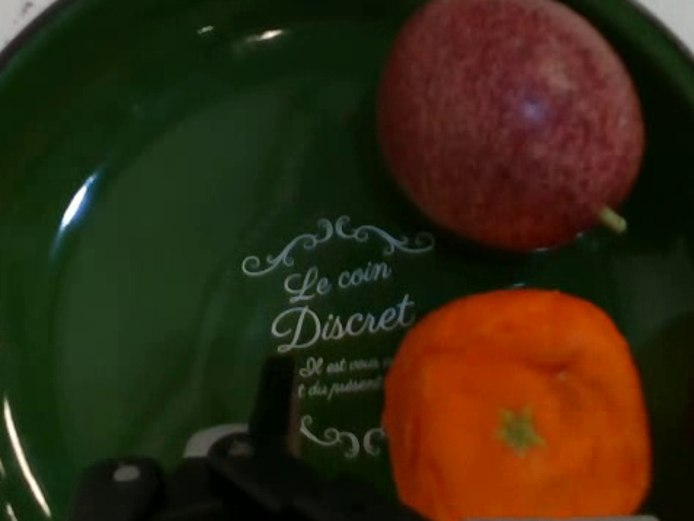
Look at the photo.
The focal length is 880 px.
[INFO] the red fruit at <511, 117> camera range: 19.1 cm
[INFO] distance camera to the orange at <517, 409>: 18.6 cm
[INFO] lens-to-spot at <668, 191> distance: 22.4 cm
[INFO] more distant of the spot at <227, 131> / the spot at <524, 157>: the spot at <227, 131>
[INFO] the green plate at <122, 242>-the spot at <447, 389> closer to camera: the spot at <447, 389>
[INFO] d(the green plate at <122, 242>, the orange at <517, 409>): 12.4 cm
